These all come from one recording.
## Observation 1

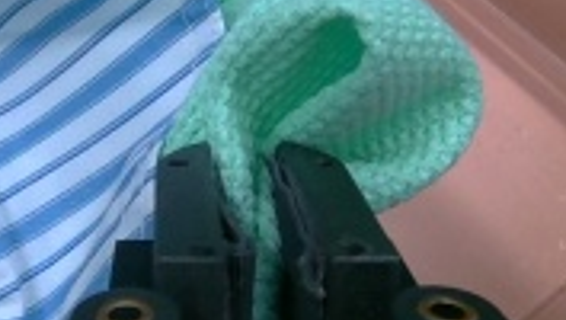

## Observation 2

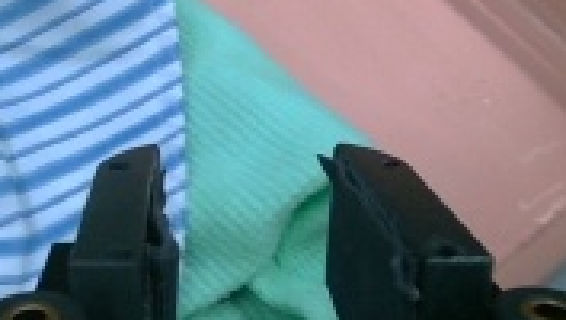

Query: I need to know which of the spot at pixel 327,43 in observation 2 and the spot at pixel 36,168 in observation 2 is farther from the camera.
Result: The spot at pixel 327,43 in observation 2
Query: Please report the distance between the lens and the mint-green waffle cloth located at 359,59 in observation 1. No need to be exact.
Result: Around 0.10 m
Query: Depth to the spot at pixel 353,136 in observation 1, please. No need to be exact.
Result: Around 0.10 m
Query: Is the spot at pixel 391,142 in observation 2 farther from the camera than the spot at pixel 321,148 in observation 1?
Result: Yes
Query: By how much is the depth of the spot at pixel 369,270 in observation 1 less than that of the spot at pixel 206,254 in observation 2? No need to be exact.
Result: 0.11 m
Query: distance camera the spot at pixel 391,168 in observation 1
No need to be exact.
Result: Around 0.11 m
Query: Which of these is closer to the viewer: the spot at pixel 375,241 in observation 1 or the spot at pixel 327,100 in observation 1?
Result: The spot at pixel 375,241 in observation 1
